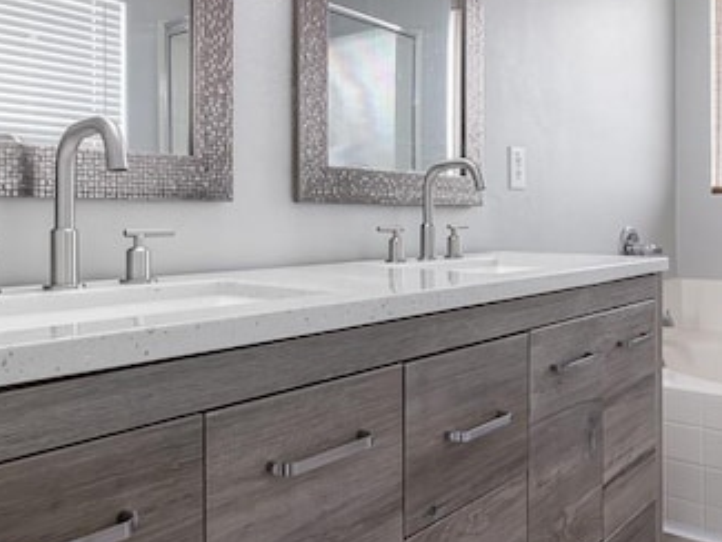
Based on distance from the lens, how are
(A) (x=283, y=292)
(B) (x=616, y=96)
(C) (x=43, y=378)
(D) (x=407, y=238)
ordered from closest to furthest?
1. (C) (x=43, y=378)
2. (A) (x=283, y=292)
3. (D) (x=407, y=238)
4. (B) (x=616, y=96)

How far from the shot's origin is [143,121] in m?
1.20

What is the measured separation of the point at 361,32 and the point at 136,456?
3.67 ft

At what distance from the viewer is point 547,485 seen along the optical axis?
117 centimetres

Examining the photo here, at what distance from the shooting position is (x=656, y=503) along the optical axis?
155 centimetres

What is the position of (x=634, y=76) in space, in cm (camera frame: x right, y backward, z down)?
(103, -260, -74)

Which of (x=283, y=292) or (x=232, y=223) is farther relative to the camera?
(x=232, y=223)

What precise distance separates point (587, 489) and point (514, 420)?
309 millimetres

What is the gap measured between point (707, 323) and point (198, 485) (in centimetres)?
276

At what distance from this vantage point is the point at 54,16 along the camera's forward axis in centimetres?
110

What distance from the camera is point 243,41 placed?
132cm

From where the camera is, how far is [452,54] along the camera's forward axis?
5.75 ft

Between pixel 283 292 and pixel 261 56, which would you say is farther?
pixel 261 56

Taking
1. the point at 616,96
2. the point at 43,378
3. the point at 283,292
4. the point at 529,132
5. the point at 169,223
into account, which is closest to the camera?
the point at 43,378

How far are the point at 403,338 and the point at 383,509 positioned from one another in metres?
0.20

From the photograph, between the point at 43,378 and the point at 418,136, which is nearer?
the point at 43,378

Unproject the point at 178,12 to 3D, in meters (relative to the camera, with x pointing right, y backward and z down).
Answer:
(-0.29, -1.22, -0.42)

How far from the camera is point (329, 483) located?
0.81 metres

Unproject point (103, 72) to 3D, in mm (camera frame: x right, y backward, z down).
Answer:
(-379, -1155, -300)

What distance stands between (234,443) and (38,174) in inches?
21.9

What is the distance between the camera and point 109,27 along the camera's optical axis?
1157 mm

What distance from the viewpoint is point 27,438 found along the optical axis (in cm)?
59

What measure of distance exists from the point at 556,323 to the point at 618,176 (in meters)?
1.52
